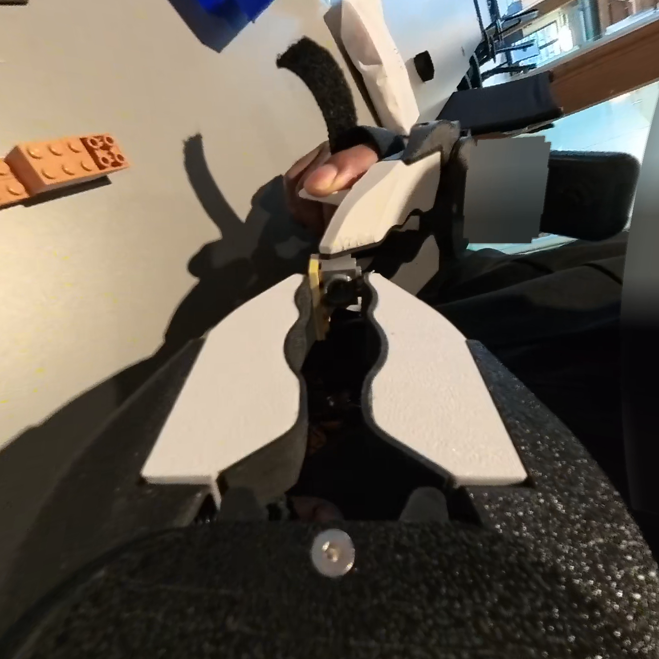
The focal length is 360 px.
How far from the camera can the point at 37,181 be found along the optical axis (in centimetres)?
14.0

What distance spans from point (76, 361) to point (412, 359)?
0.485 ft

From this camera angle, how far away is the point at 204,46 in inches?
9.23

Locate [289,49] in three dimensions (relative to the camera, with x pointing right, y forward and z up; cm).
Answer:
(-1.9, 17.0, 14.1)

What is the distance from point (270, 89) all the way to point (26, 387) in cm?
27.3

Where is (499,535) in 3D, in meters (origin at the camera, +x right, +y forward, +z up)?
(0.026, 0.056, -0.031)

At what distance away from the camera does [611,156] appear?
0.167 m

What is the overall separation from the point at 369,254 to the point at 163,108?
0.148 m

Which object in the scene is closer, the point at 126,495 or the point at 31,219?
the point at 126,495

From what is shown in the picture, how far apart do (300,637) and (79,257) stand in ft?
0.577

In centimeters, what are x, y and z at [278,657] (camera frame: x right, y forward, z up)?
(-0.6, 4.3, -3.6)

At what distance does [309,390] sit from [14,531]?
190 mm

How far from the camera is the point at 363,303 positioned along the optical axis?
12.8 centimetres

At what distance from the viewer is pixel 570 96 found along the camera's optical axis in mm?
1222

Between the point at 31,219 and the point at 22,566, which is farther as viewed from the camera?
the point at 31,219

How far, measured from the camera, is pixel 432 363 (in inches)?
3.40

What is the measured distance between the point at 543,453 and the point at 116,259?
18.9 centimetres

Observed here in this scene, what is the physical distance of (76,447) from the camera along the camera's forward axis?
0.513 feet

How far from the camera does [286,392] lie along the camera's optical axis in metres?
0.080

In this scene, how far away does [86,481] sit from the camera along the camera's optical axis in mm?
64
